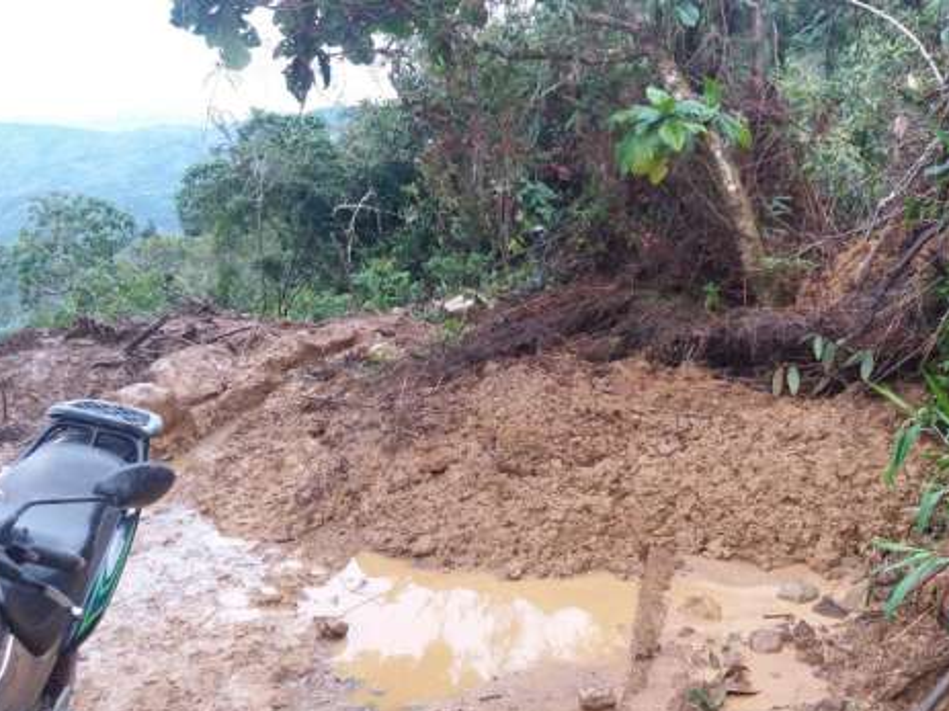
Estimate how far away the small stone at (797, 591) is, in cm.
374.6
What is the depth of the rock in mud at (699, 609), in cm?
371.1
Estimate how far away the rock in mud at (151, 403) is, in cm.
569.3
